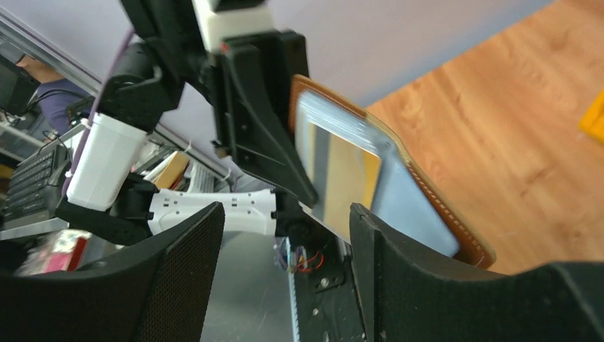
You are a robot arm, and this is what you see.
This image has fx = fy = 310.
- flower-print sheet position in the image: No flower-print sheet visible.
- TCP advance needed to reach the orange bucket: Not visible.
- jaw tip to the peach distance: No peach in view.
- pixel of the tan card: (349, 178)
